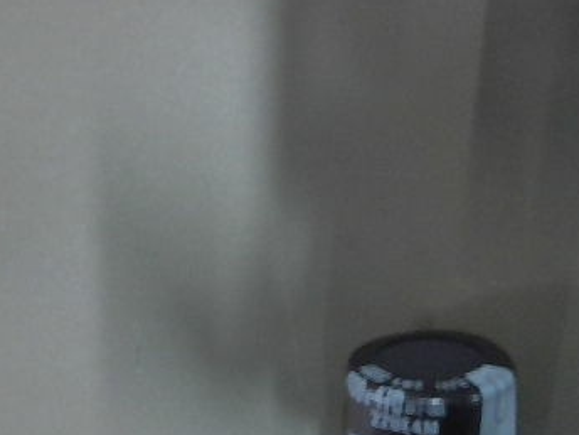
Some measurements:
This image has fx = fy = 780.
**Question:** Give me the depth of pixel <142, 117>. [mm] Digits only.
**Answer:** 148

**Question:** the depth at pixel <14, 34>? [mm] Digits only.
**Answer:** 147

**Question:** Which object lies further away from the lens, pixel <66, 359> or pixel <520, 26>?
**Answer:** pixel <66, 359>

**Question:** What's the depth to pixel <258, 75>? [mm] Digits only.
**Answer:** 144

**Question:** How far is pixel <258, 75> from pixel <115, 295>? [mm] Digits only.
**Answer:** 53

